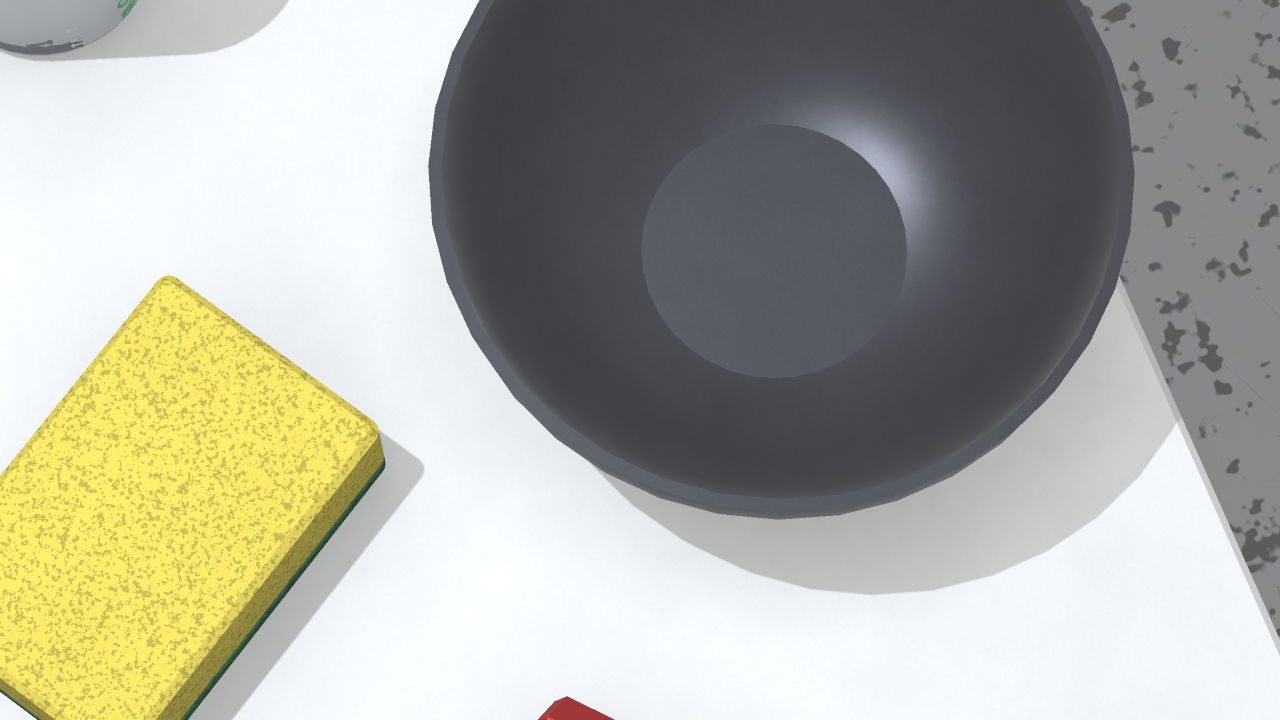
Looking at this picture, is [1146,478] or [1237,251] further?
[1237,251]

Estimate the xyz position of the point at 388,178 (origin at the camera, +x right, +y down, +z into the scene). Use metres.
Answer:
(-0.061, -0.044, 1.131)

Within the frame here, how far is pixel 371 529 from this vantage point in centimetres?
110.7

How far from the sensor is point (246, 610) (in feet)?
3.527

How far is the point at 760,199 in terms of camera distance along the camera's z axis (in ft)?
3.691

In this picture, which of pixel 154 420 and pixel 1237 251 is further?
pixel 1237 251

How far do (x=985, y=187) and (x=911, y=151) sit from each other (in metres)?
0.022

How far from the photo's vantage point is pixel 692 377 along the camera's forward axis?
1.111 m

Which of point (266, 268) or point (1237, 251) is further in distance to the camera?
point (1237, 251)

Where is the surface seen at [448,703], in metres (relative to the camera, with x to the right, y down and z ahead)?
(-0.045, 0.080, 1.095)

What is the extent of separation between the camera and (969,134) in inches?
44.04

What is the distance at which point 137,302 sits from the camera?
1122 mm

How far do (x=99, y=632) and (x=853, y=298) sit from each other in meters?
0.197

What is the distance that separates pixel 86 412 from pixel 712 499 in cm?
15.0

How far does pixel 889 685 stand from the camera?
3.597ft

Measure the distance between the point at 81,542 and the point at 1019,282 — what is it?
0.227m

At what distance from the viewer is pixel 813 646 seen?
109.9cm
